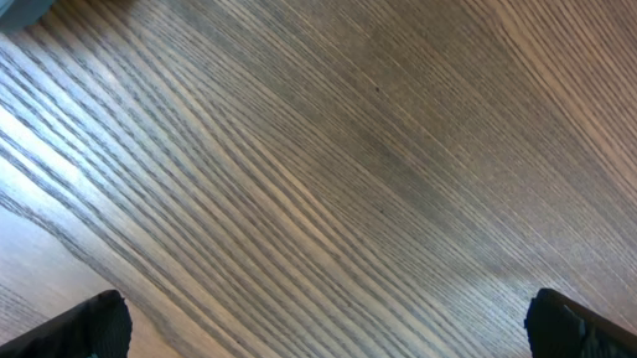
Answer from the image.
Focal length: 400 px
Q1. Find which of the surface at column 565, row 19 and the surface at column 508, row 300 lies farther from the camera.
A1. surface at column 508, row 300

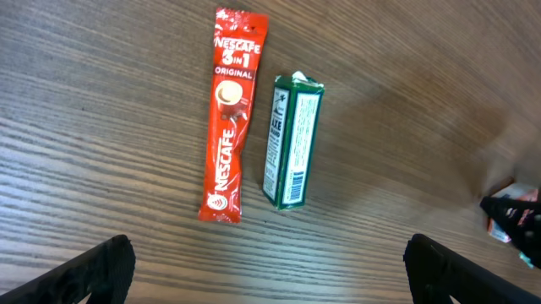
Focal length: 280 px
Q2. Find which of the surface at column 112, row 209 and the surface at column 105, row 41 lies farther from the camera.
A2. surface at column 112, row 209

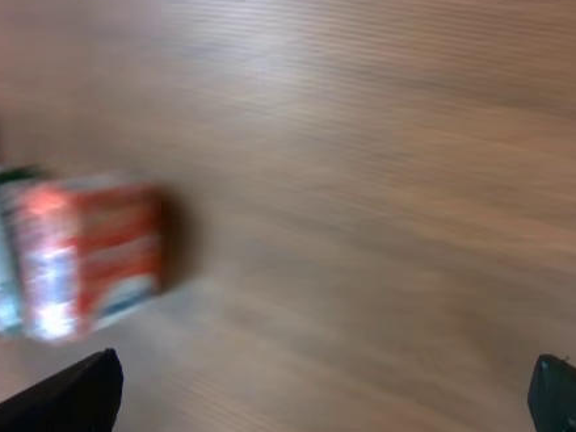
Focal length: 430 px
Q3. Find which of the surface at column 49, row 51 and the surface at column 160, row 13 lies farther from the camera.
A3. surface at column 49, row 51

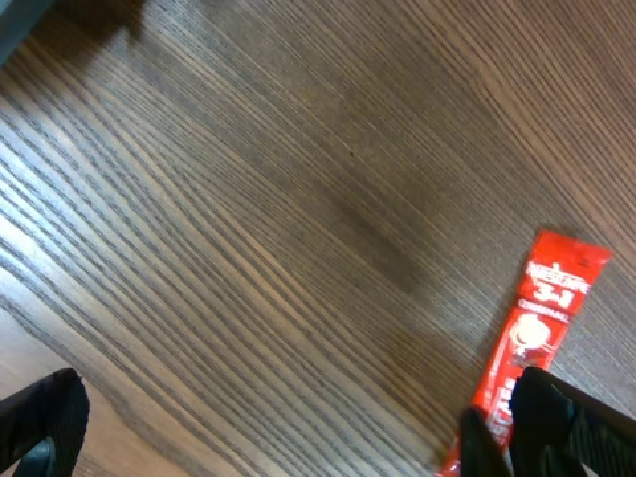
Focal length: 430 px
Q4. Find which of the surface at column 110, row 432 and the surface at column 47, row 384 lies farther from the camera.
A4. surface at column 110, row 432

